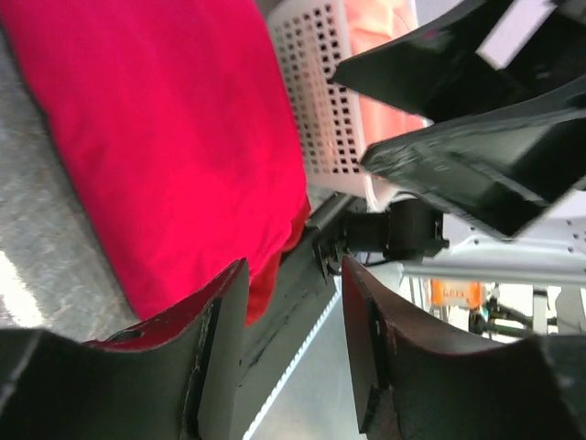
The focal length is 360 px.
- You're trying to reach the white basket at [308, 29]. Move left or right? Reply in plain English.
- The lateral correction needed for the white basket at [308, 29] is to the right.
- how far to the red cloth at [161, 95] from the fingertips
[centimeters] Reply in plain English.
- Measured from the fingertips, the red cloth at [161, 95] is 16.3 centimeters away.
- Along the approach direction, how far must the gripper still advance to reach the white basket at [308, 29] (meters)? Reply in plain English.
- Along the tool axis, the white basket at [308, 29] sits beyond the tool tip by 0.293 meters.
